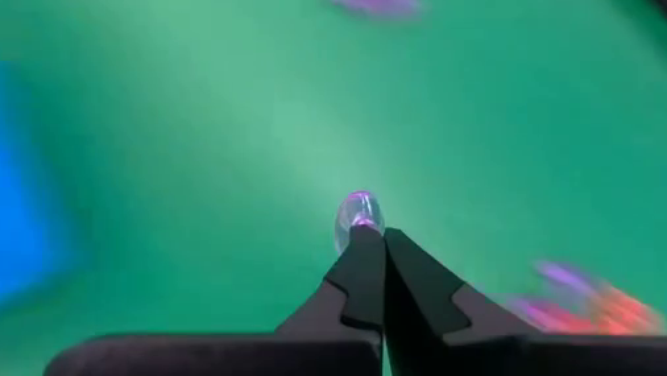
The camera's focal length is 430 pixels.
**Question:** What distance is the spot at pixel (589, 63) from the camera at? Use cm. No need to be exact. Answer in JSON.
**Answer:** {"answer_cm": 22}

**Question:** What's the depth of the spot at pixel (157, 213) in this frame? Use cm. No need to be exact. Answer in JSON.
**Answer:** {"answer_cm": 21}

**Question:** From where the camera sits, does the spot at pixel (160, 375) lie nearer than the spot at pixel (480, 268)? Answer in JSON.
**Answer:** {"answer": true}

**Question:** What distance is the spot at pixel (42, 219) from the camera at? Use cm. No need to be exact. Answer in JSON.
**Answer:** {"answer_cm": 21}

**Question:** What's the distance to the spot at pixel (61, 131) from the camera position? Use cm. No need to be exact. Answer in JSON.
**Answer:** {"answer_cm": 22}

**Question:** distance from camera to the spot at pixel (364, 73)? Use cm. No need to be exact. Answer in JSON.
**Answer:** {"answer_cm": 22}

